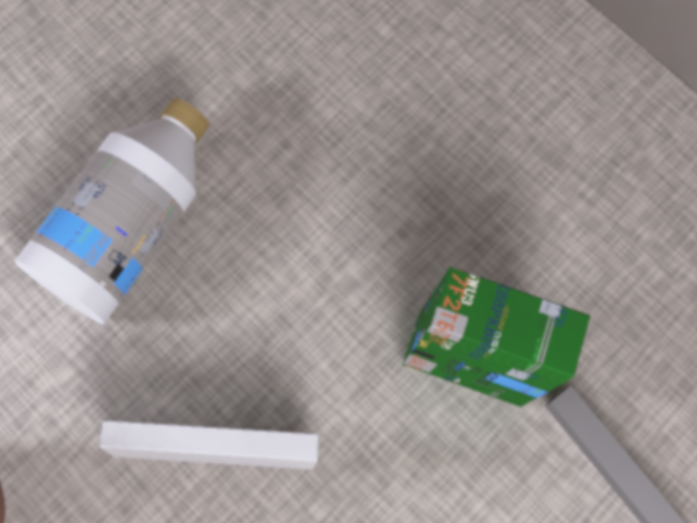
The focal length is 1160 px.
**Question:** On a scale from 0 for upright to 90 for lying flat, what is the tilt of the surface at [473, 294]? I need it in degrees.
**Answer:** about 90°

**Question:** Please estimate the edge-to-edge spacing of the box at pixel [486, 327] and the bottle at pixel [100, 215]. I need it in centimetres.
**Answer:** about 15.9 cm

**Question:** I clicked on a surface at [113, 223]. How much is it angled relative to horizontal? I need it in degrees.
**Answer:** about 17°

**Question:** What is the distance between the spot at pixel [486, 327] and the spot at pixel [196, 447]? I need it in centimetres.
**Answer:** about 17.5 cm

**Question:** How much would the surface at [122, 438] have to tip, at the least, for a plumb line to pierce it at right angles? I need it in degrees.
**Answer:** about 1°

